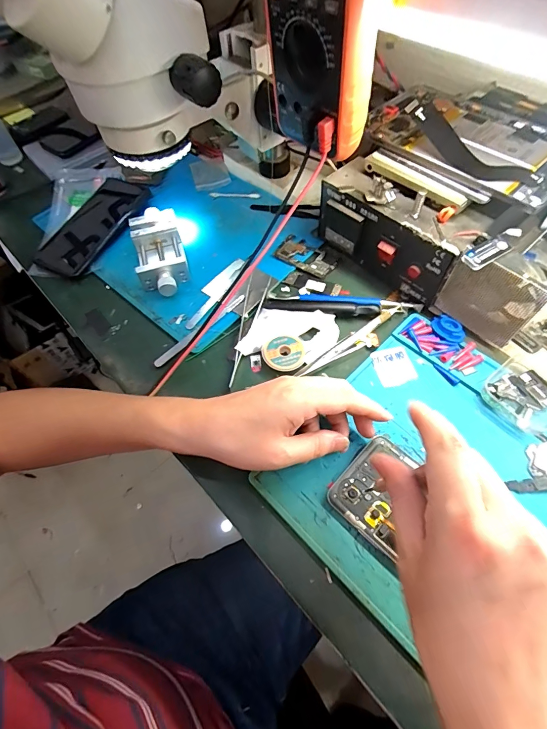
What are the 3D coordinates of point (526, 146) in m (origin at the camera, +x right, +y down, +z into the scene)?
(0.248, -0.214, 0.356)

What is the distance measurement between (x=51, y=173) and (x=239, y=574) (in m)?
0.648

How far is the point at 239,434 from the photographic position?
0.267 metres

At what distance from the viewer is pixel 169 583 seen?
49.8 cm

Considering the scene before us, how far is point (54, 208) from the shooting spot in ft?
1.678

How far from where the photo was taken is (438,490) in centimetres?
17.2

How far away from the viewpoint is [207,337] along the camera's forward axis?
1.311 feet

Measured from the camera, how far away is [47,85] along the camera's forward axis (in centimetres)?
67.3

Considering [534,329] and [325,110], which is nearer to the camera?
[325,110]

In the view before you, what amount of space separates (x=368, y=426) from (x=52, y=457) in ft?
0.924

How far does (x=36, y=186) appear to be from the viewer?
553 millimetres

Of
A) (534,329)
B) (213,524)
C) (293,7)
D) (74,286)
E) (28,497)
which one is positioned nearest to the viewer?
(293,7)

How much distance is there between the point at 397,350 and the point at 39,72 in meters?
0.841

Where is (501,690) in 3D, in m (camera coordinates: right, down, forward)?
(0.093, 0.134, 0.149)

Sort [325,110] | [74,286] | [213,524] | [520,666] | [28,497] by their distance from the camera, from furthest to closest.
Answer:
[28,497]
[213,524]
[74,286]
[325,110]
[520,666]

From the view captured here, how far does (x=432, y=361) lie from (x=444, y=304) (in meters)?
0.068

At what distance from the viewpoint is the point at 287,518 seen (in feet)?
0.969

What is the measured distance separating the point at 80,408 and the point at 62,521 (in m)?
0.965

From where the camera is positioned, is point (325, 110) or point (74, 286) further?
point (74, 286)

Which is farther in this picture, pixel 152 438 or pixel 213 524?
pixel 213 524

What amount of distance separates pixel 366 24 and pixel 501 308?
251 mm

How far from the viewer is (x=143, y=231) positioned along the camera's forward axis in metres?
0.445

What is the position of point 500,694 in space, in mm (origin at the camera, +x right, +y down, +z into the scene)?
(93, 135, 149)
